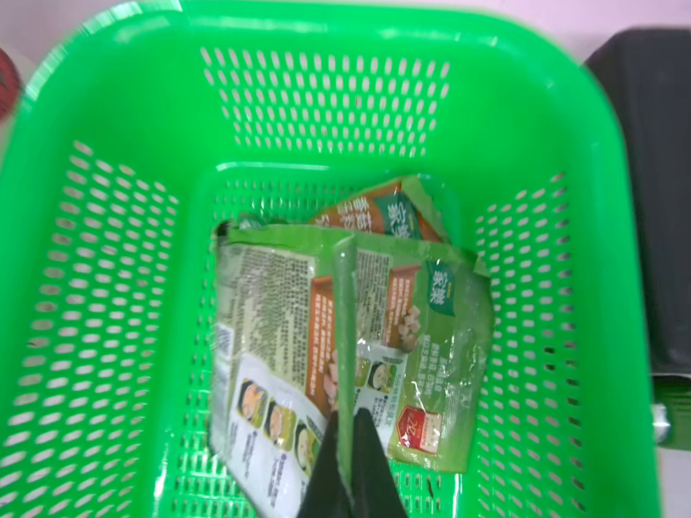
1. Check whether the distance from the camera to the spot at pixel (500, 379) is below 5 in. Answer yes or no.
No
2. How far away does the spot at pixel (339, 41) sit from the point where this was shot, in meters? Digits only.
0.145
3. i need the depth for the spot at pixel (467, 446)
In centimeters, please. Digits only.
19.0
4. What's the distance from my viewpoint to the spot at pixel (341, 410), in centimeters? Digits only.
8.6
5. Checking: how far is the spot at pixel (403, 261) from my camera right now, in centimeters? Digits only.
19.2
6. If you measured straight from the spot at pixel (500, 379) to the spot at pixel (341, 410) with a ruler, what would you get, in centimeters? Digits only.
12.8
